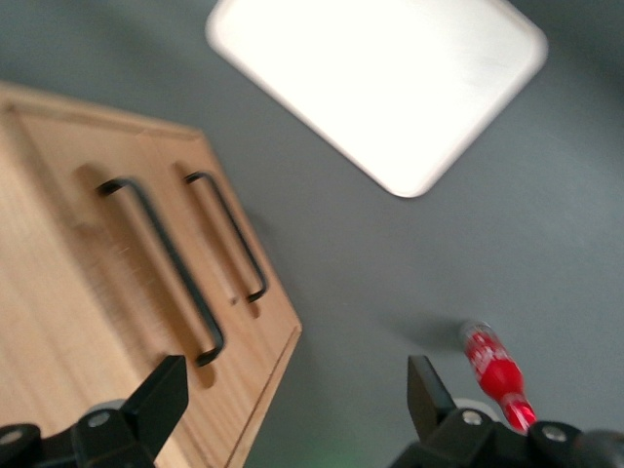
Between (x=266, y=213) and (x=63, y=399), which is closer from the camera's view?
(x=63, y=399)

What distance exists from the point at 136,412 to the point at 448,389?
578 mm

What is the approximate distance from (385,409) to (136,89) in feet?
2.093

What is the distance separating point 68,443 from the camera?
9.5cm

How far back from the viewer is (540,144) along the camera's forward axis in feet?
1.647

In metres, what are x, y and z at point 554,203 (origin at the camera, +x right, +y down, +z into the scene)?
(0.328, -0.043, 0.513)

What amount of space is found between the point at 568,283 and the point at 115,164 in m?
0.588

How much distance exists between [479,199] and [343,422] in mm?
418

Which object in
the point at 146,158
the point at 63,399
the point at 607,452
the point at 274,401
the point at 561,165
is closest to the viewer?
the point at 607,452

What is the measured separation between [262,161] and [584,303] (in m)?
0.509

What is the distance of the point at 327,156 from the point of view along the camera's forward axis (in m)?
0.547

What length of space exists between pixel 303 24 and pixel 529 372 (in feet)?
1.985

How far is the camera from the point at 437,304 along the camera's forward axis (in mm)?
563

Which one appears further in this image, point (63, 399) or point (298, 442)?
point (298, 442)

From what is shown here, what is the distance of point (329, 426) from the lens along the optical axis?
0.628 metres

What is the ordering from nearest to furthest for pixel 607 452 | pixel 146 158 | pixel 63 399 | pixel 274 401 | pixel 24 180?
pixel 607 452 < pixel 24 180 < pixel 63 399 < pixel 146 158 < pixel 274 401

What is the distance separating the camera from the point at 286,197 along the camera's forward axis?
56.7 cm

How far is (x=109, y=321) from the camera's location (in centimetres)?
25.3

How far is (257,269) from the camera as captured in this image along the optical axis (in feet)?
1.513

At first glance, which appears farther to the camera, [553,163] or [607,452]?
[553,163]

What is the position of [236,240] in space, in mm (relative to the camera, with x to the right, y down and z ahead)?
(-100, 7, 471)

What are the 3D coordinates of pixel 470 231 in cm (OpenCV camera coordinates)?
(22.0, -0.4, 53.7)

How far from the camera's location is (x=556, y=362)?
553mm
